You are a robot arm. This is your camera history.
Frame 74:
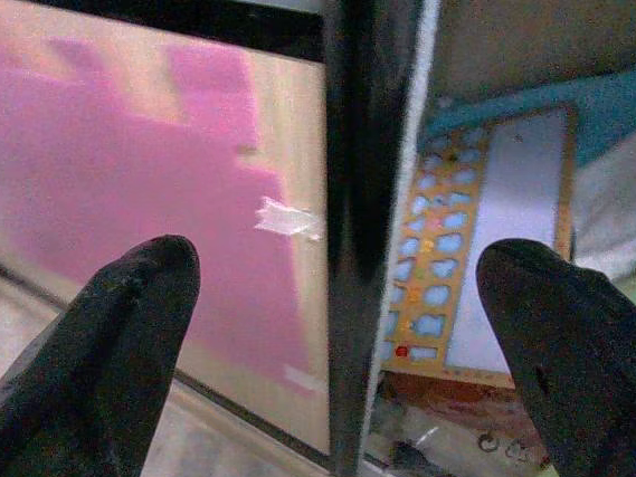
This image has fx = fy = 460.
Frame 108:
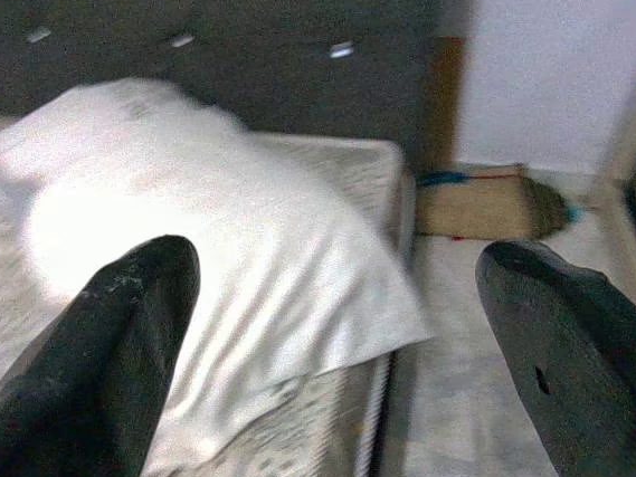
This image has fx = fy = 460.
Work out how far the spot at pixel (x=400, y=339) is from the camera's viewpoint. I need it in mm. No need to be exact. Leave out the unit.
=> 494
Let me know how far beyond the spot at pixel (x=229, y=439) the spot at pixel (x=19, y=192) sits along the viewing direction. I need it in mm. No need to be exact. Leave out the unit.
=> 165
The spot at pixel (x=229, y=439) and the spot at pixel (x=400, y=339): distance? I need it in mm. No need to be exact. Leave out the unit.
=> 200
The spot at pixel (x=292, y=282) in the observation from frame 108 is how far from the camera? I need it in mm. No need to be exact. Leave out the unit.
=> 433
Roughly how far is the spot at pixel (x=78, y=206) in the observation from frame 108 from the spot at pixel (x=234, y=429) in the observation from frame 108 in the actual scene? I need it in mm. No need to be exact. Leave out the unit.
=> 285
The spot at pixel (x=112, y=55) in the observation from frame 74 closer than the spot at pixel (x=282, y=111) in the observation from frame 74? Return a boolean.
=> false
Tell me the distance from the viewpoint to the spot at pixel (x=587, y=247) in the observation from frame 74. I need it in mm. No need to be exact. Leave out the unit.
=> 465
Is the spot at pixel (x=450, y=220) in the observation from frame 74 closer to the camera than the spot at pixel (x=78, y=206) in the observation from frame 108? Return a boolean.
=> false
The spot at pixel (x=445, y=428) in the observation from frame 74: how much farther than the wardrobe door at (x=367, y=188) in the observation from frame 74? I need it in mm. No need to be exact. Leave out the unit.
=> 297
